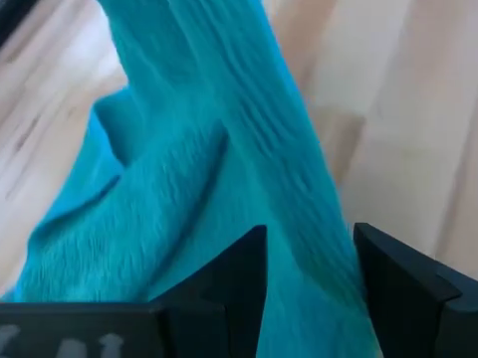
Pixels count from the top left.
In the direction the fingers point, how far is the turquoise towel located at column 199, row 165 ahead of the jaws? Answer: 6.0 centimeters along the approach axis.
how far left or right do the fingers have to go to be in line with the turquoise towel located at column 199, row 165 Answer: That's 5.0 centimeters to the left.
